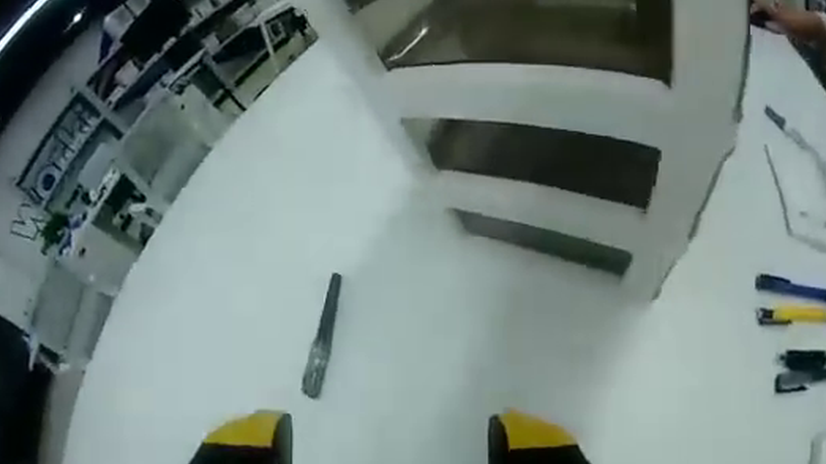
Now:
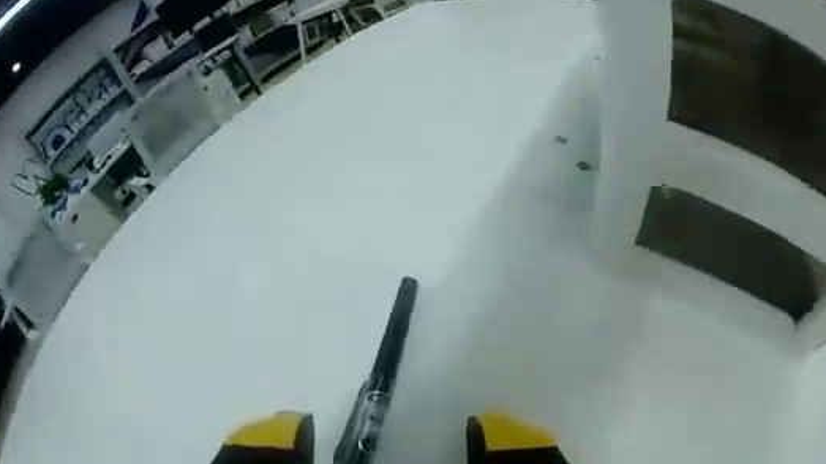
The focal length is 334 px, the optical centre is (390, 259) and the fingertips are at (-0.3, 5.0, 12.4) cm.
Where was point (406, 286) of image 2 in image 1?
[334, 280]
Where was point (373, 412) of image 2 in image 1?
[315, 367]
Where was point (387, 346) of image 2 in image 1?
[324, 325]
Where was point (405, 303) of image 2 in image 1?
[334, 293]
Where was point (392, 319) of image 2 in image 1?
[326, 305]
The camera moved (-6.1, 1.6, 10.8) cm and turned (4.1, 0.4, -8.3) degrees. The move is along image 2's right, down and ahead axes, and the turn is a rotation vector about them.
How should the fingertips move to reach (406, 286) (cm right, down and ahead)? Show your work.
Match in image 1: (334, 280)
Lens distortion: small
With the camera's turn undone = (334, 280) rotated by (-4.1, -0.4, 8.3) degrees = (327, 296)
Shift in x = 327 − 406 = -79 px
Pixels from centre = 327 − 390 = -63 px
Depth = (focal length × move right − pixels from centre × move ahead) ÷ shift = (334 × (-6.1) − (-63) × 10.8) ÷ (-79) = (-2037.4 − (-680.4)) ÷ (-79) = -1357 ÷ (-79) = 17.2 cm
Right of the camera = (x − centre x) × depth ÷ focal length = (406 − 390) × 17.2 ÷ 334 = 0.8 cm
Down from the camera = (y − centre y) × depth ÷ focal length = (286 − 259) × 17.2 ÷ 334 = 1.4 cm
Offset = (right, down, depth) − fingertips = (0.8, 1.4, 17.2) − (-0.3, 5.0, 12.4) = (1.1, -3.6, 4.8) cm
Would closing now pinch that exact spot? no
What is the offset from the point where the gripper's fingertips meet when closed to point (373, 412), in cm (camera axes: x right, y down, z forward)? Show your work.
Match in image 1: (315, 367)
Lens distortion: too large to triangulate
Depth by eye ≈ 13.7 cm
Right of the camera ≈ -0.8 cm
Down from the camera ≈ 6.8 cm
Offset = (right, down, depth) − fingertips = (-0.8, 6.8, 13.7) − (-0.3, 5.0, 12.4) = (-0.5, 1.8, 1.3) cm
Would closing now pinch that exact spot? maybe
